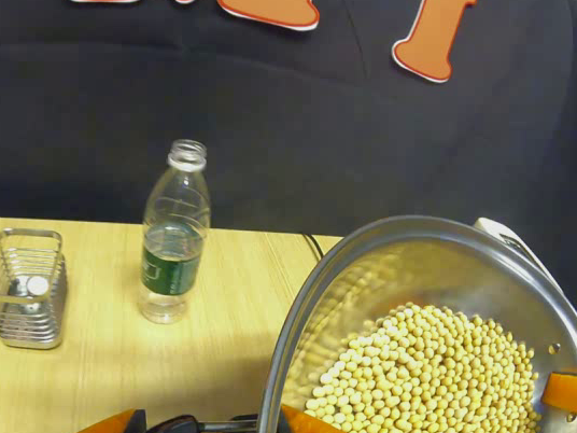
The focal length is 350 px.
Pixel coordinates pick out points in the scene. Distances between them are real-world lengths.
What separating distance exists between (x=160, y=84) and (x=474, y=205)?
28.41 inches

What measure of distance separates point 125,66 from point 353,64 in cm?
32.2

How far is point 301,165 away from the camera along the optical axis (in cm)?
57.8

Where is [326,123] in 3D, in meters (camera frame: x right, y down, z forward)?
(0.067, -0.167, 0.533)

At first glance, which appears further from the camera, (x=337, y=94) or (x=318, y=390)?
(x=337, y=94)

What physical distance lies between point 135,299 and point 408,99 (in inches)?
21.41

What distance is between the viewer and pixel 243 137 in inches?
20.10

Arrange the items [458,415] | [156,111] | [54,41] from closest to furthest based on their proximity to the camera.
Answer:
1. [458,415]
2. [54,41]
3. [156,111]

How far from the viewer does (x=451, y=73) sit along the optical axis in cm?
51.1

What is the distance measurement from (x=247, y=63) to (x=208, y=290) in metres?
0.343

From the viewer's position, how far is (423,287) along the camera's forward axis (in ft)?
0.753

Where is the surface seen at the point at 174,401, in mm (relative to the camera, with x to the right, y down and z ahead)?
(-92, 187, 253)

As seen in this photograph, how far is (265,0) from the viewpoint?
361 millimetres

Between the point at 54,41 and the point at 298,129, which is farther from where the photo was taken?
the point at 298,129

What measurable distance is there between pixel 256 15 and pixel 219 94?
140 mm

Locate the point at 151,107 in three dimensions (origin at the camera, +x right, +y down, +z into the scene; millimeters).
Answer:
(-181, -179, 432)

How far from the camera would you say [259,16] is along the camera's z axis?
37.9cm

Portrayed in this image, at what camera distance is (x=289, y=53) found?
430 mm

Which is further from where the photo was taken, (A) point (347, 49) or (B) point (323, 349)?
(A) point (347, 49)

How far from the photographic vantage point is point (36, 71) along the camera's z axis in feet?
1.095

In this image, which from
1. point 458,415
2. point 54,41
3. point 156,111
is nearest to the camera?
point 458,415

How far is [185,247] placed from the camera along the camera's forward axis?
27.4 centimetres

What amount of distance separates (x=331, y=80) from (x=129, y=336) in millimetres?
467
